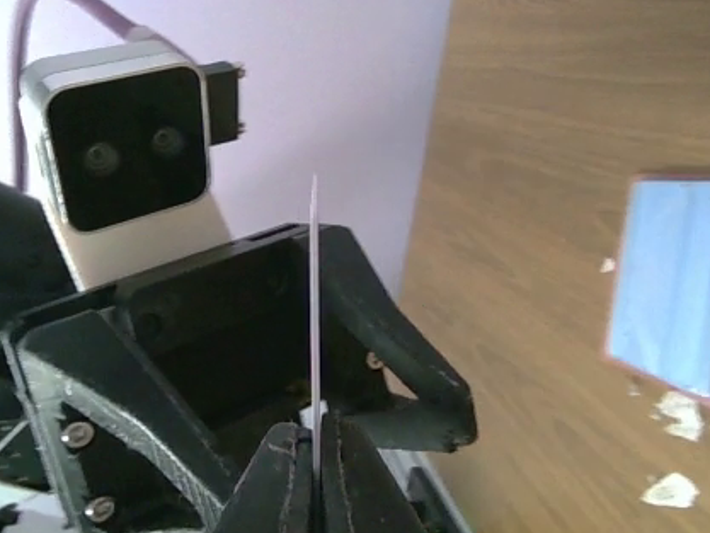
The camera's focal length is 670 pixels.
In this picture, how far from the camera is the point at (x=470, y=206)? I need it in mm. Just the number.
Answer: 586
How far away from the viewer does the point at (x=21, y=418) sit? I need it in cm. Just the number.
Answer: 27.4
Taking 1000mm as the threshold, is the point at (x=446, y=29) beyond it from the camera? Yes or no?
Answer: no
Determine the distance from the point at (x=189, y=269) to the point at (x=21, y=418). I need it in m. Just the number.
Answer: 0.147
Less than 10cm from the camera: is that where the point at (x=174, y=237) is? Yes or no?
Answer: no
